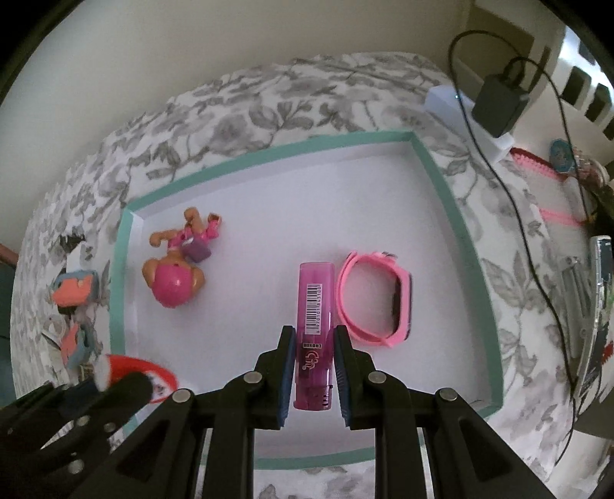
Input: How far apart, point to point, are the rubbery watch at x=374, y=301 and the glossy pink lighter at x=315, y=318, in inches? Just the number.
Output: 2.2
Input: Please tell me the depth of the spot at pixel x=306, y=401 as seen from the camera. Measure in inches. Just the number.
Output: 4.4
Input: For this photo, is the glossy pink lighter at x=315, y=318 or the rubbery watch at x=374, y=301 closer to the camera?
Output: glossy pink lighter
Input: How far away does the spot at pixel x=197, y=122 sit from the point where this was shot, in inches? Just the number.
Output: 9.8
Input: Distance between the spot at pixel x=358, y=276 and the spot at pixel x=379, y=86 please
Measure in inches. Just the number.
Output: 10.3
